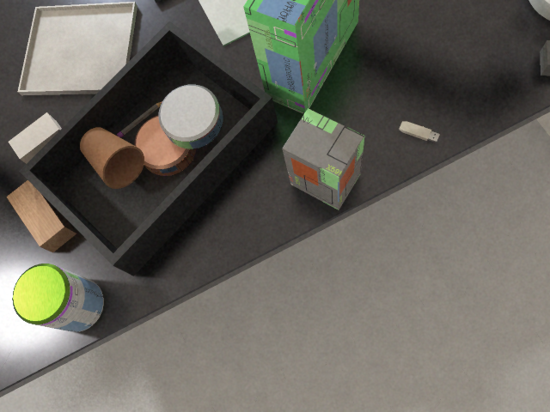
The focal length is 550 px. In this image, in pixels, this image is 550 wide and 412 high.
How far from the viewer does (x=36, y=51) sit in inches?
34.55

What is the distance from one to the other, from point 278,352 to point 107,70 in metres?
0.77

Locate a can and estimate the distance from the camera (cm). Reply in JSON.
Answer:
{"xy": [161, 150], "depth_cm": 75.8}

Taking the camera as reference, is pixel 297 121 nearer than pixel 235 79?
No

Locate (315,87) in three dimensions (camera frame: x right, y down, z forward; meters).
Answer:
(0.057, -0.168, 0.775)

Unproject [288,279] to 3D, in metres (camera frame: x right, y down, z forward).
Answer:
(0.032, 0.181, 1.350)

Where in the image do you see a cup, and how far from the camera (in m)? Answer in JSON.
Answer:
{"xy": [119, 165], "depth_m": 0.772}

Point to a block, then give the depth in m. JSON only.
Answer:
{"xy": [34, 137], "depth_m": 0.797}

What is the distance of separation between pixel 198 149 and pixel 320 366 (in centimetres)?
70.4

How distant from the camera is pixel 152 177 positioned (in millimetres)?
785

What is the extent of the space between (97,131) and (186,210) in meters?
0.17

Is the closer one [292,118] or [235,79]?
[235,79]

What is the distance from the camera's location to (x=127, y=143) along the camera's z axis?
28.59 inches

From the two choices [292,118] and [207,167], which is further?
[292,118]

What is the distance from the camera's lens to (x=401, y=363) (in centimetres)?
126.4

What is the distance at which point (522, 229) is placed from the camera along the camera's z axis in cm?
132.8

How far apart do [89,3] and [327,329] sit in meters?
0.87

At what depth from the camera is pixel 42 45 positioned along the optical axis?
87.9 centimetres

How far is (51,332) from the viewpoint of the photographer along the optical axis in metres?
0.73

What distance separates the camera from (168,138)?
762 mm
